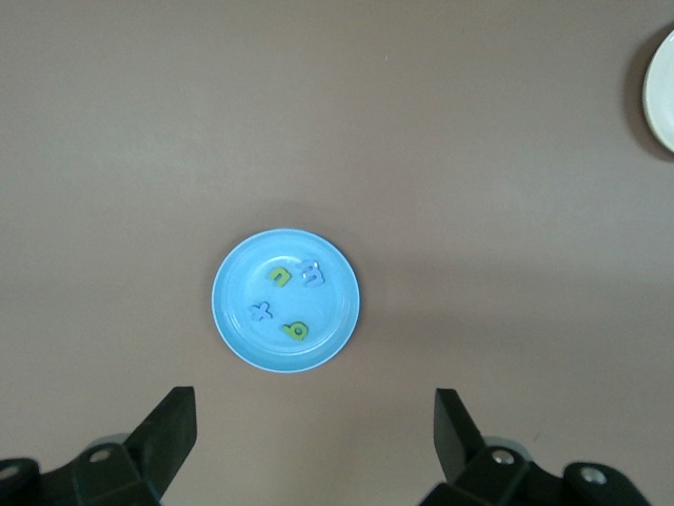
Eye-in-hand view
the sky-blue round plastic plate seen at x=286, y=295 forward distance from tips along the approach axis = 40.8 cm
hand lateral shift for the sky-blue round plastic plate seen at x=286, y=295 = left by 6.5 cm
